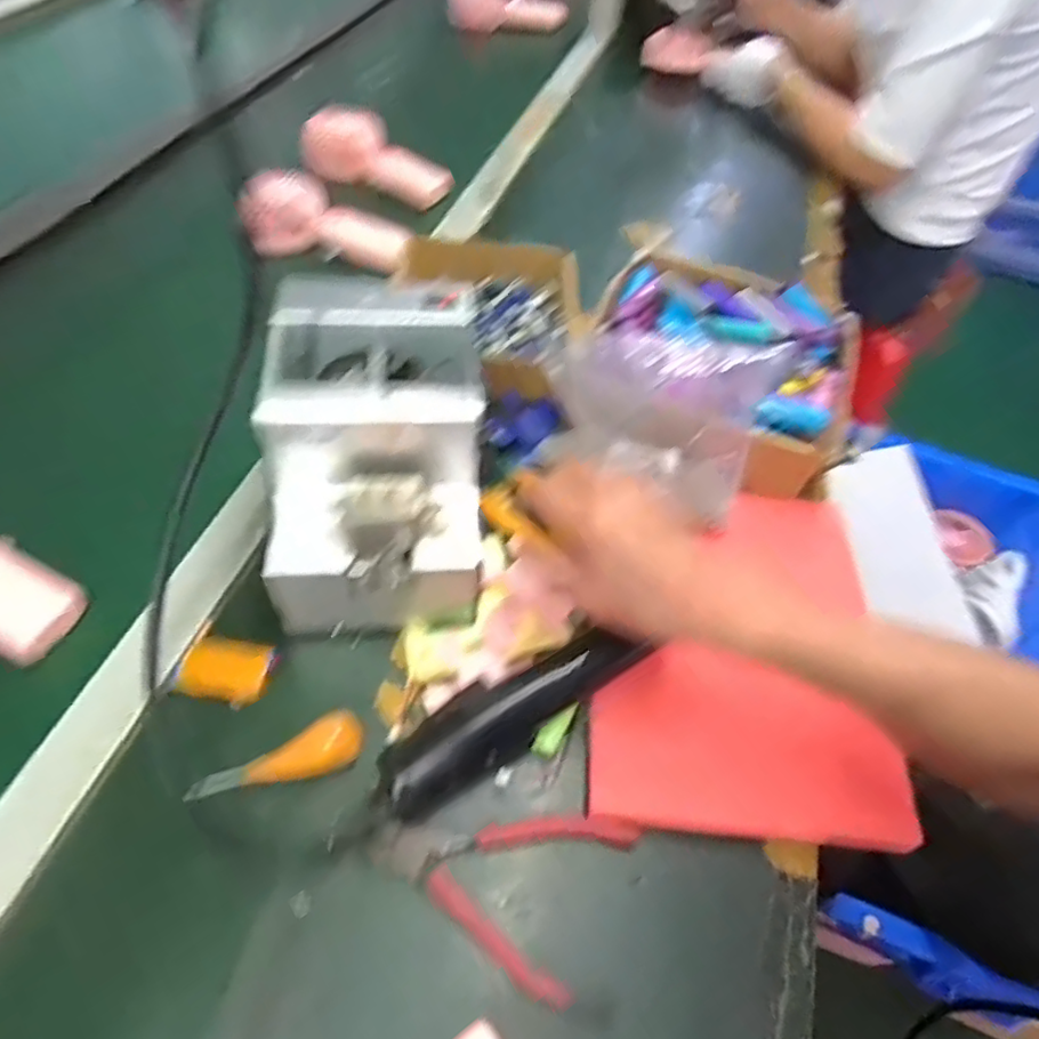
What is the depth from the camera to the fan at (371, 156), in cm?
80.7
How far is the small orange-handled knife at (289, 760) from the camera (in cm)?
40.3
